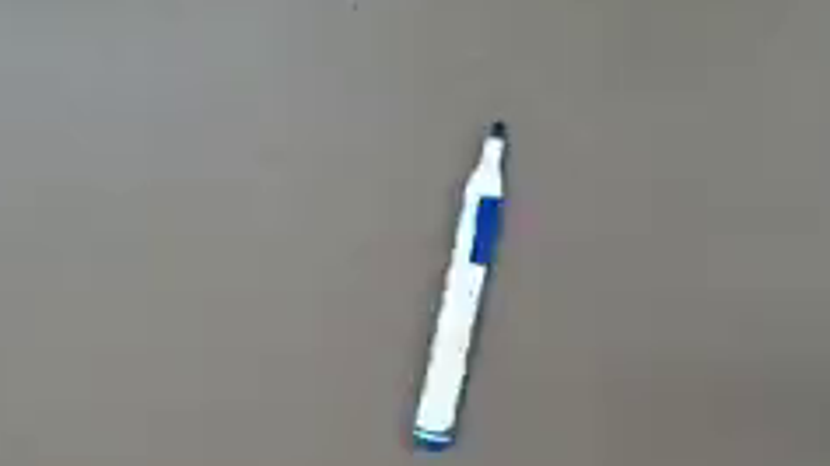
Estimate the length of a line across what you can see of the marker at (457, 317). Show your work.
Real size ≈ 13.7 cm
Edge pixels: (429, 451), (500, 125)
Size in pixels = √((500 - 429)² + (451 - 125)²) = 334 px
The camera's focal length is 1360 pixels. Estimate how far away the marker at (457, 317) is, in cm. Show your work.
Depth = focal length · real size / size in pixels = 1360 · 13.7 / 334 = 55.8 cm
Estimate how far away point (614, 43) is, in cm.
54.9
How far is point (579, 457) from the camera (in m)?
0.58
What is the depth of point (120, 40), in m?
0.56
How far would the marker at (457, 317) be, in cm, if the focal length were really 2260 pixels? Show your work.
Depth = focal length · real size / size in pixels = 2260 · 13.7 / 334 = 92.7 cm
